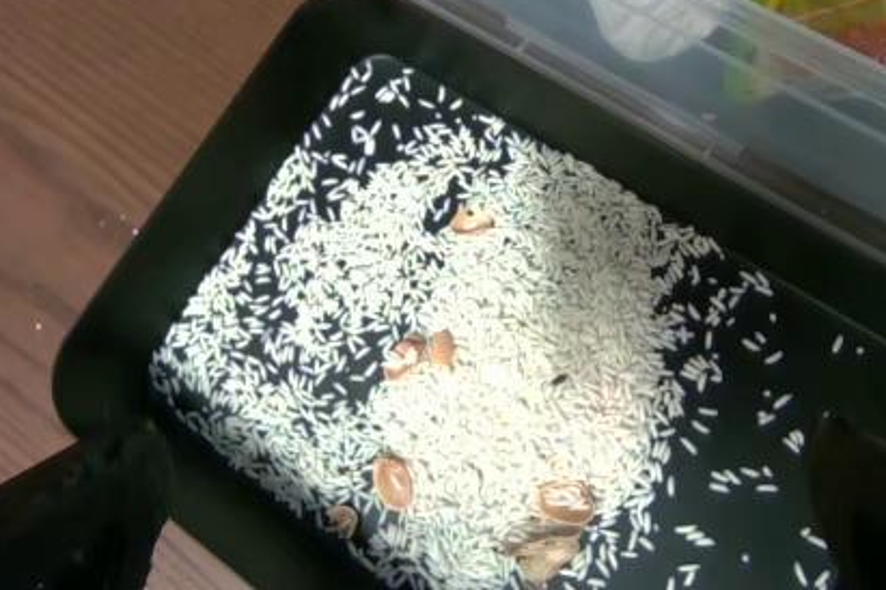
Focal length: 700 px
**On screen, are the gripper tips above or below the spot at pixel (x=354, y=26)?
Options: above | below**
below

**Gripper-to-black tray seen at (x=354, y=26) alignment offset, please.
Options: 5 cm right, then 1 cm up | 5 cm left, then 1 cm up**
5 cm left, then 1 cm up

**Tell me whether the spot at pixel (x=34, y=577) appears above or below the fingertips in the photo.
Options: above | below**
below

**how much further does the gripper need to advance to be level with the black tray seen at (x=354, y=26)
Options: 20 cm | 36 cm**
20 cm

